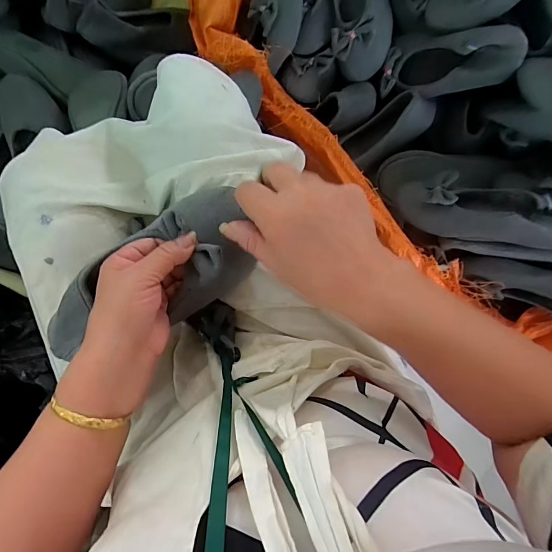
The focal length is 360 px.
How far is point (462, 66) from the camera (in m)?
0.52
